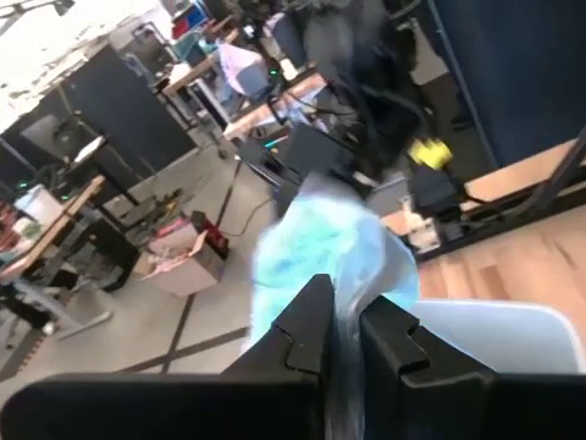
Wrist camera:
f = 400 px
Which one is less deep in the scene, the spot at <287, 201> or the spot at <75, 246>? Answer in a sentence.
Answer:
The spot at <287, 201> is nearer the lens.
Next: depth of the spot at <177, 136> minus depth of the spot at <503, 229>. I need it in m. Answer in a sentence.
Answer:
I'd say 4.30 m.
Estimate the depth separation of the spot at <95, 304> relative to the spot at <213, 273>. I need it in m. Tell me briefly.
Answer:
Estimated 0.90 m.
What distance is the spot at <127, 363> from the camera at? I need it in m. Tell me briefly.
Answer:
About 2.70 m from the camera.
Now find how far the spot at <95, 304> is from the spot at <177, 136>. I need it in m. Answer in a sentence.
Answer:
I get 2.30 m.
